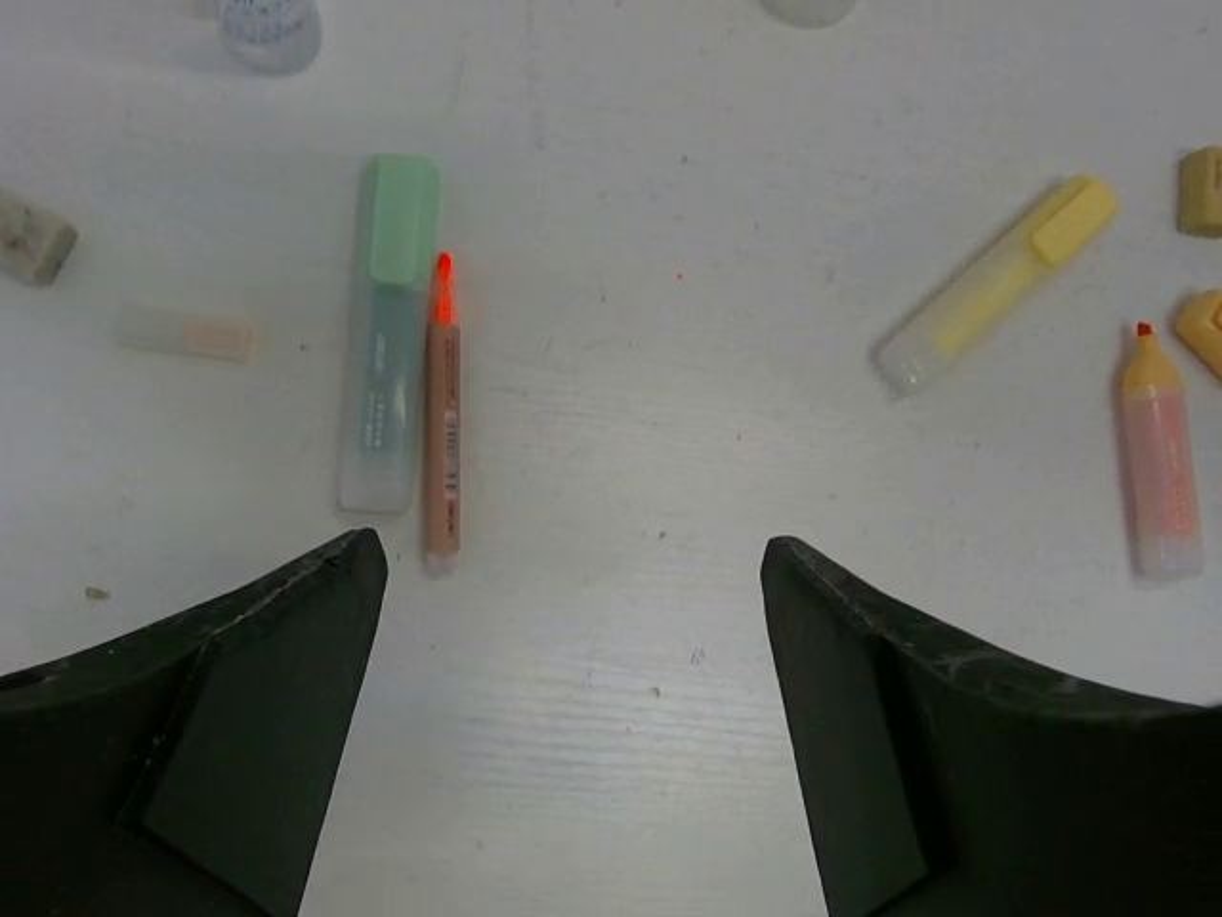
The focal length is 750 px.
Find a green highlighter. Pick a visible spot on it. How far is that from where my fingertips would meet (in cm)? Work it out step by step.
Where the fingertips would meet: pixel (569, 549), depth ~ 14.9 cm
Green highlighter: pixel (388, 335), depth ~ 24.6 cm
Ahead = object depth - fingertip depth = 24.6 - 14.9 = 9.7 cm
Right of the fingertips ~ -6.3 cm
Down from the fingertips ~ -5.9 cm
Straight-line distance = sqrt(ahead**2 + right**2 + down**2) = sqrt(9.7**2 + (-6.3)**2 + (-5.9)**2) = 13.0 cm
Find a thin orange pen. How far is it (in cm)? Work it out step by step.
Pixel: (442, 411)
Opposite edges: (442, 253), (442, 570)
Apparent span = 570 - 253 = 317 px
Actual span ~ 10.8 cm
Distance = focal length * actual span / apparent span = 750 * 10.8 / 317 = 25.6 cm
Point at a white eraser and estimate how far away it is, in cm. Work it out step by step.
Pixel: (186, 335)
Opposite edges: (119, 324), (252, 343)
Apparent span = sqrt((252 - 119)**2 + (343 - 324)**2) = 134 px
Actual span ~ 4.1 cm
Distance = focal length * actual span / apparent span = 750 * 4.1 / 134 = 22.9 cm
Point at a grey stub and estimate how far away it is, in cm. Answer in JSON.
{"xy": [35, 237], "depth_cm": 22.8}
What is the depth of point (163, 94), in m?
0.245
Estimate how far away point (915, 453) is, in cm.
28.8
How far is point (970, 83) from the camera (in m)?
0.298
